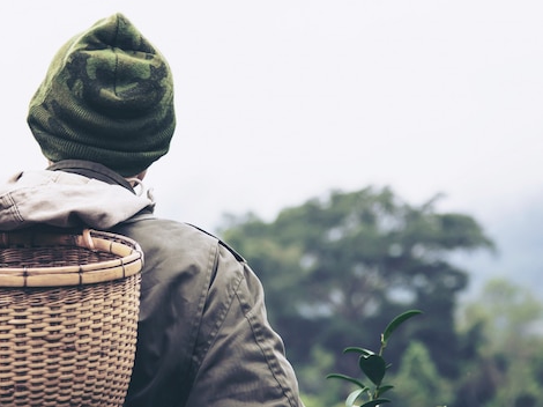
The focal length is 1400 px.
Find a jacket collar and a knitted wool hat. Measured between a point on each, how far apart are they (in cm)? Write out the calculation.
Jacket collar: at (91, 171), depth ≈ 218.5 cm
Knitted wool hat: at (105, 100), depth ≈ 215.3 cm
Offset across the image ≈ 11.3 cm
Depth offset = 218.5 − 215.3 = 3.2 cm
Total distance = √(offset across the image² + depth offset²) = √(11.3² + 3.2²) = 11.7 cm
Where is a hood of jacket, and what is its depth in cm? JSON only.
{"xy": [57, 198], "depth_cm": 196.2}
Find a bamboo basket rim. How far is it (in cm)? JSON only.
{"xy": [14, 275], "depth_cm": 174.6}
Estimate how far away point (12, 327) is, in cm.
177.3
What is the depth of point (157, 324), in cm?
201.3
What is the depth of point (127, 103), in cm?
217.1
